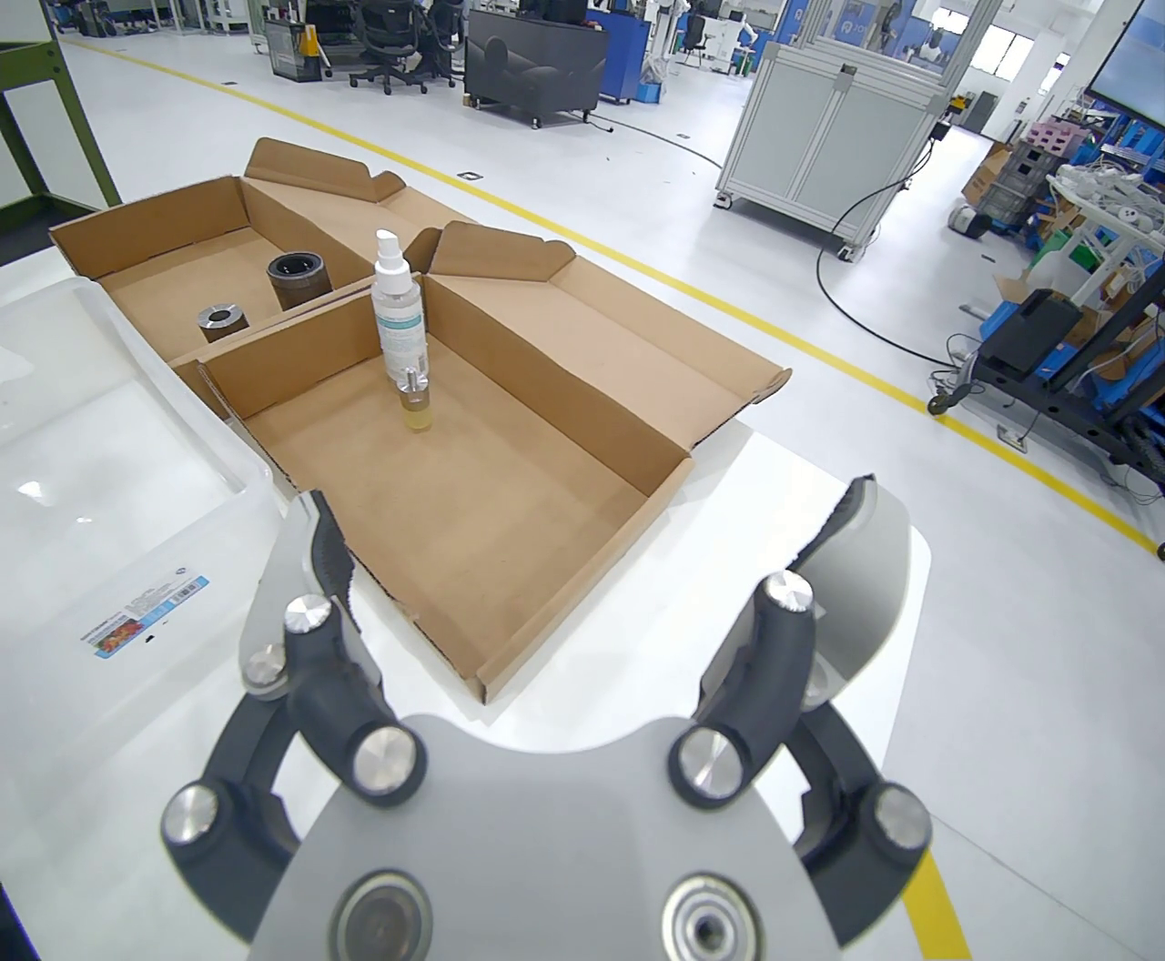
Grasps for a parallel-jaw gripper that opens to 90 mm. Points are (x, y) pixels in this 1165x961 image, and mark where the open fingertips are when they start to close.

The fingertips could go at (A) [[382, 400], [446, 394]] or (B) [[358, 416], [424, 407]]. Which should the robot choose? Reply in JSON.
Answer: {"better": "A", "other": "slips"}

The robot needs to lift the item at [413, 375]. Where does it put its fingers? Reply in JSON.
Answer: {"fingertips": [[383, 398], [446, 400]]}

